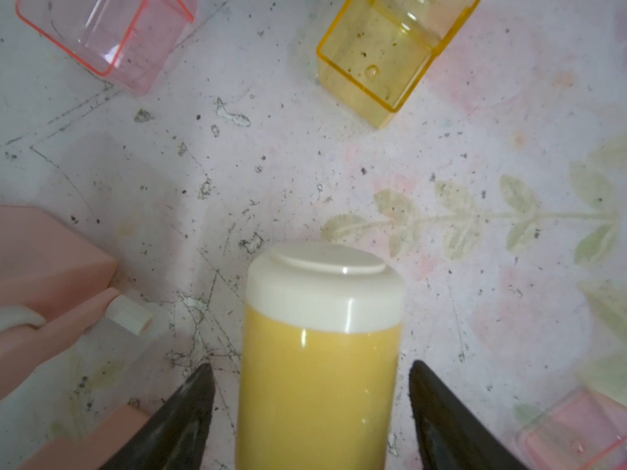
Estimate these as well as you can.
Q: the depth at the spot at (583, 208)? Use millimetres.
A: ~143 mm
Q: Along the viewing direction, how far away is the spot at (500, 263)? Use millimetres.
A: ~145 mm
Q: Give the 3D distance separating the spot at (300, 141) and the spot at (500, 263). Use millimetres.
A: ~126 mm
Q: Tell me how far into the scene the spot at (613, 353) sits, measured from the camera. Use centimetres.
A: ~14.7 cm
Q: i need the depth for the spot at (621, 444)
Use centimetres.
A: ~14.9 cm
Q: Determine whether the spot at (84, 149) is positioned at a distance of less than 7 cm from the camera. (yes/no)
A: no
